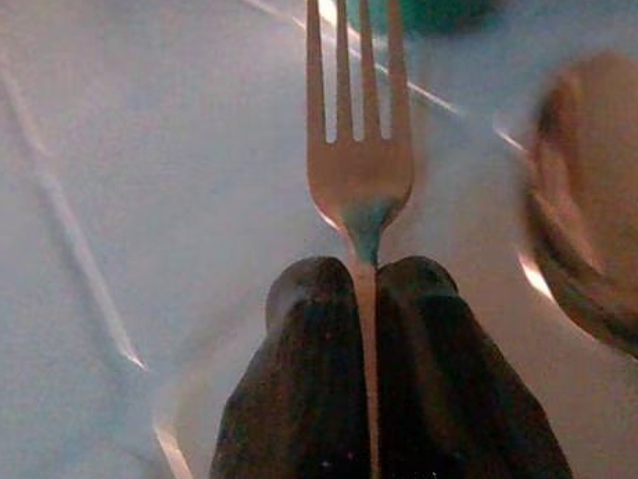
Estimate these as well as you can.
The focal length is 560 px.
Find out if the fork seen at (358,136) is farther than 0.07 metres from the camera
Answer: Yep.
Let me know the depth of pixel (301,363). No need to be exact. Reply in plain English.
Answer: In camera coordinates, pixel (301,363) has a depth of 0.07 metres.
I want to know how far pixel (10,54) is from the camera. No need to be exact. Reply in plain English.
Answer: The camera sees pixel (10,54) at a depth of 0.26 metres.
